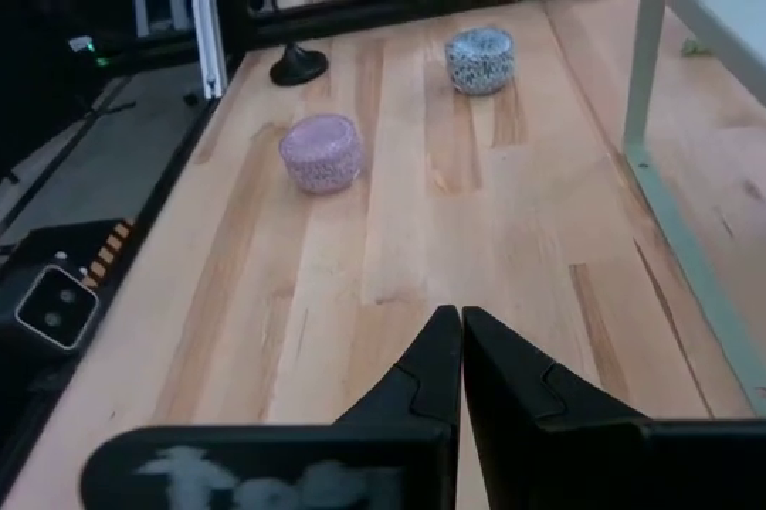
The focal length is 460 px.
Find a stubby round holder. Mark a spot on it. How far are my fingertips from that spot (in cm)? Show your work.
Where the fingertips would meet: pixel (470, 331), depth ≈ 10.9 cm
Stubby round holder: pixel (478, 48), depth ≈ 40.7 cm
Ahead = object depth − fingertip depth = 40.7 − 10.9 = 29.8 cm
Right of the fingertips ≈ 3.6 cm
Down from the fingertips ≈ -19.9 cm
Straight-line distance = √(ahead² + right² + down²) = √(29.8² + 3.6² + (-19.9)²) = 36.0 cm
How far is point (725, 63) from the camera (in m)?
0.182
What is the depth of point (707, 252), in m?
0.273
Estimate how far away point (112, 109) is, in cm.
254.8
